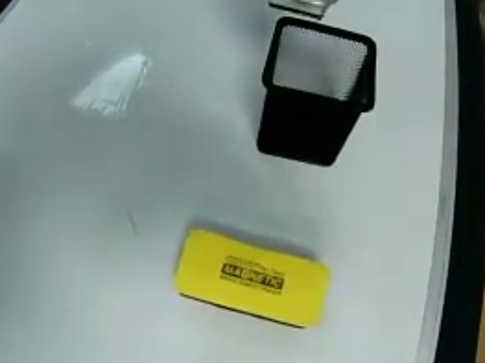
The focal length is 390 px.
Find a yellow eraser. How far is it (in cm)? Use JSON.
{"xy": [227, 273], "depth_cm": 27.5}
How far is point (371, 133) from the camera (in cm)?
36.7
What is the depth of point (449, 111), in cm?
39.5
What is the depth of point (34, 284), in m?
0.269
